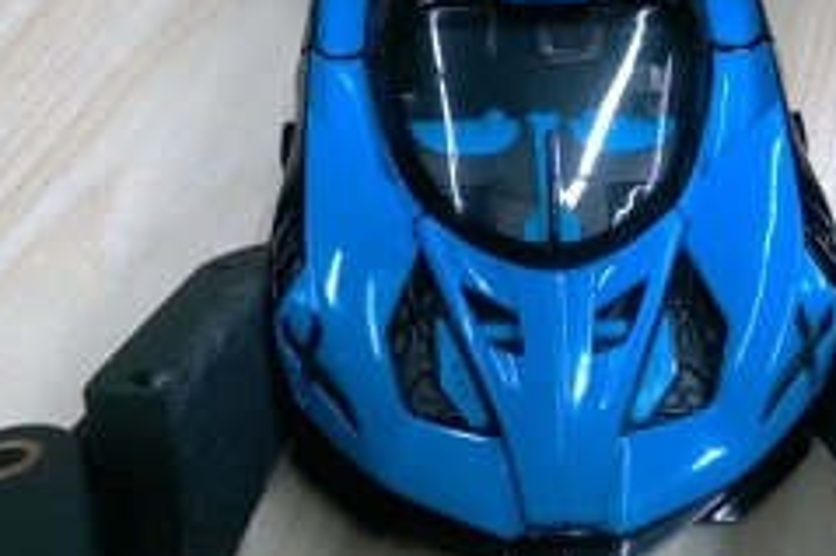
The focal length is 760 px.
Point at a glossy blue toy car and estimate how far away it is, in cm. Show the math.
Pixel: (557, 267)
Opposite edges: (275, 241), (815, 186)
Span in the image = √((815 - 275)² + (241 - 186)²) = 543 px
True span ≈ 5.9 cm
Distance from the camera = focal length × true span / span in the image = 760 × 5.9 / 543 = 8.3 cm
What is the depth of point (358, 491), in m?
0.087
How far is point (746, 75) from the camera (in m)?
0.088
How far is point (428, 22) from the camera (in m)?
0.092
